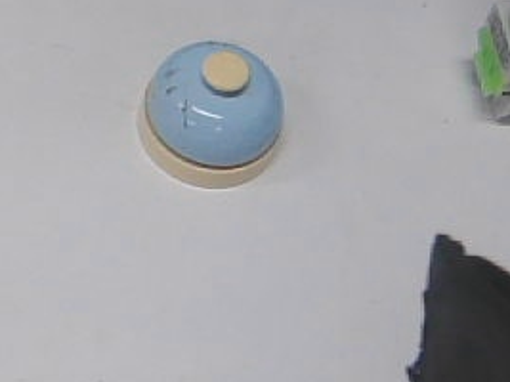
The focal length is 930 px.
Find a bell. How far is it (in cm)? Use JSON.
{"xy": [211, 113], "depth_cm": 38.3}
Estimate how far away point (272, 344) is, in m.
0.364
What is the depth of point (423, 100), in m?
0.442
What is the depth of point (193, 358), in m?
0.358
